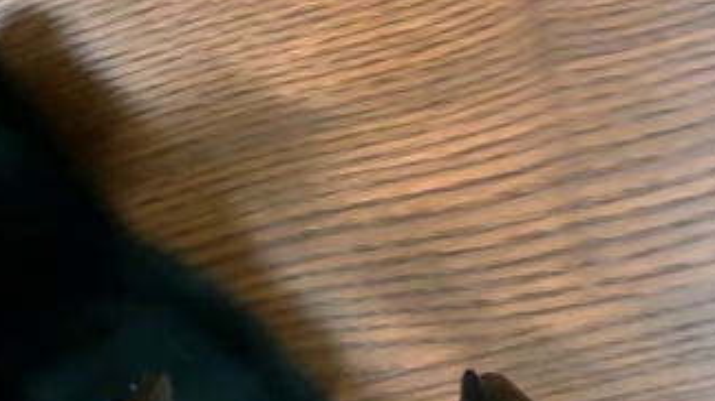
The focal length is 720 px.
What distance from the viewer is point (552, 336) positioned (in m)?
0.138

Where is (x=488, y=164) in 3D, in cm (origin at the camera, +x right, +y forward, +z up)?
(2.4, 13.2, 0.7)

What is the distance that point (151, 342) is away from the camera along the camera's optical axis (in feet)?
0.465

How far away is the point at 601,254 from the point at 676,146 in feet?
0.077

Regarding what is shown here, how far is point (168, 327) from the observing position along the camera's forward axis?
141mm

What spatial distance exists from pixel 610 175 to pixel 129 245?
0.299ft

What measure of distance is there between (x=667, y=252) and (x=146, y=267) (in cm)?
9.7

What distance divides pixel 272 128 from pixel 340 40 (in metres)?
0.021

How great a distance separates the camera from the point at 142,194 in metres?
0.138

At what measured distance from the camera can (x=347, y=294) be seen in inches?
5.46

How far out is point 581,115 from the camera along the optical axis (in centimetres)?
12.9

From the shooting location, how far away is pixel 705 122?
0.128 m

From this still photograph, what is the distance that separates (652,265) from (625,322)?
0.039 ft

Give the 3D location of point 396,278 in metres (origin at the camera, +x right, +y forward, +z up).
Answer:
(0.007, 0.137, -0.015)

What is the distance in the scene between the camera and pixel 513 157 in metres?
0.131

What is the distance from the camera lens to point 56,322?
5.56 inches

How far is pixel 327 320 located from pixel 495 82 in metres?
0.055

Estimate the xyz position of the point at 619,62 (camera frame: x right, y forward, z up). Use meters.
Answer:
(0.046, 0.126, 0.025)
